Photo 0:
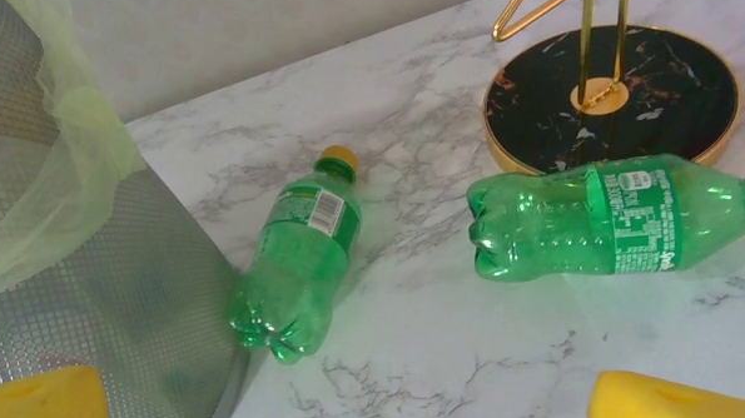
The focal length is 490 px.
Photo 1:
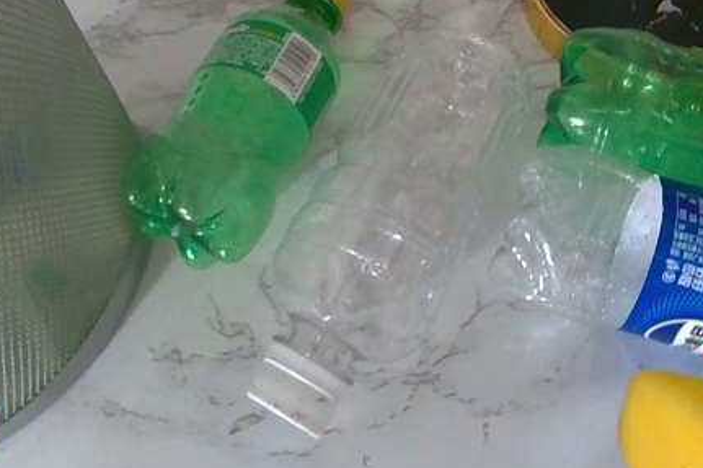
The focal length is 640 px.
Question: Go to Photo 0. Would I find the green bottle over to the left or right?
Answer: Right.

